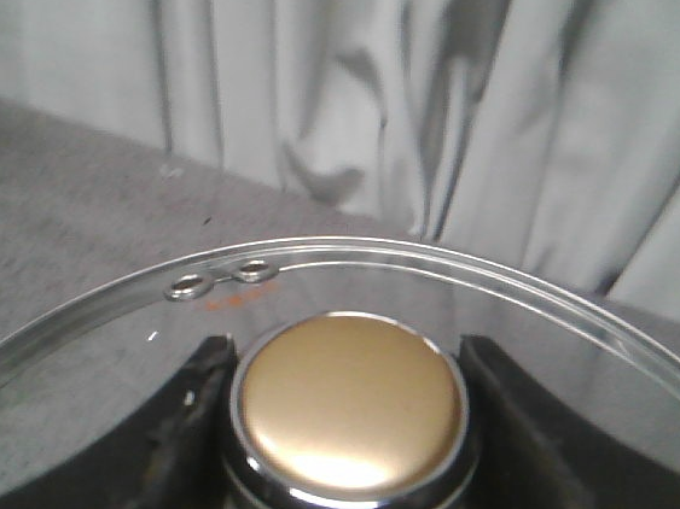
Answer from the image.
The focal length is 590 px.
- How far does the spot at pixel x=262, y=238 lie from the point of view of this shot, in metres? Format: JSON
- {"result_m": 0.526}
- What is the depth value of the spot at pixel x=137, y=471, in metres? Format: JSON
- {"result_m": 0.068}
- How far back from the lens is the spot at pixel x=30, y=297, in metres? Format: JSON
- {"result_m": 0.431}
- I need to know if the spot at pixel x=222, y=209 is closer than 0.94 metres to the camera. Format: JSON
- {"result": true}
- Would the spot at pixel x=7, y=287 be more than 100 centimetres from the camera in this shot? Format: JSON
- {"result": false}
